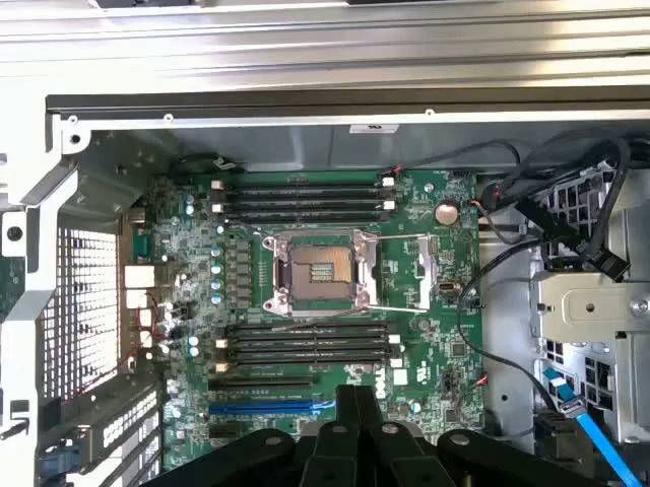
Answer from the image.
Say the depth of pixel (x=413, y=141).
278 millimeters
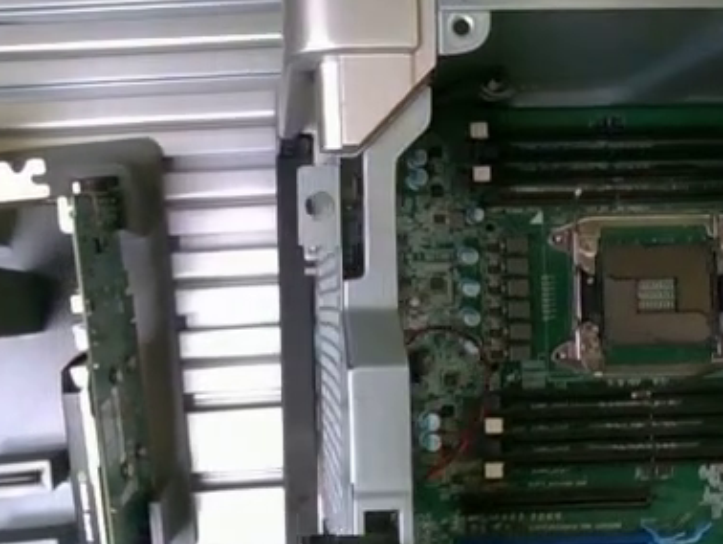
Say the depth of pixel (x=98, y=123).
369 millimeters
